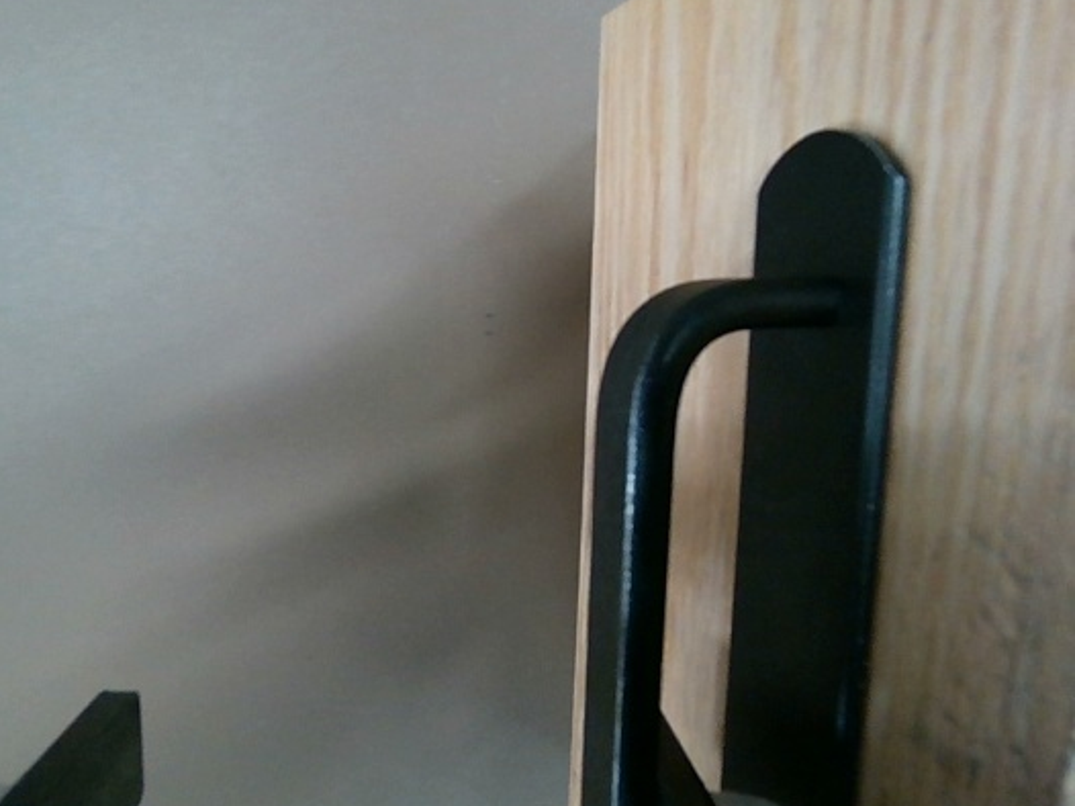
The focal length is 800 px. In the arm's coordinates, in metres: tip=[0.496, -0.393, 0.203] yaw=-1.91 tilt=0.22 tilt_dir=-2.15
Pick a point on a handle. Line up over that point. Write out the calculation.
Handle: pixel (634, 588)
Going straight down, the gripper lands at: (301, 440)
Error right in the picture ≈ 0.030 m
Error up in the picture ≈ 0.039 m, ignoring height (the point only appears below the landing spot because of the viewpoint)
Picture right, in the arm's axes = (cos(yaw), sin(yaw)) = (cos(-1.91), sin(-1.91)) = (-0.333, -0.943)
Picture up, in the arm's axes = (-sin(yaw), cos(yaw)) = (0.943, -0.333)
Move = error right × picture right + error up × picture up = 0.030 × (-0.333, -0.943) + 0.039 × (0.943, -0.333) = (0.027, -0.041) m
New position = tip + move = (0.496, -0.393) + (0.027, -0.041) = (0.523, -0.434) m
Length of the move = √(0.027² + (-0.041)²) = 0.049 m
Lined up before moving (within 0.02 m)? 0.049 ≥ 0.02, so no
